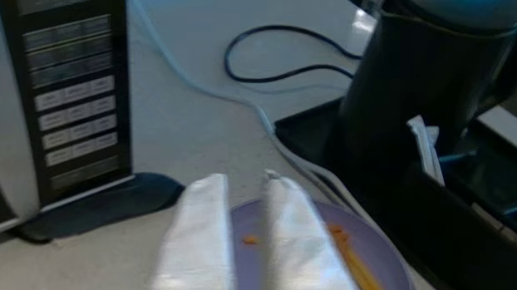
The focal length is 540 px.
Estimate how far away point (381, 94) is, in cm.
52.2
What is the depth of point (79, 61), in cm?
41.2
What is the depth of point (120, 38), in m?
0.418
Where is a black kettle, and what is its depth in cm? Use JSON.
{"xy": [462, 24], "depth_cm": 44.2}
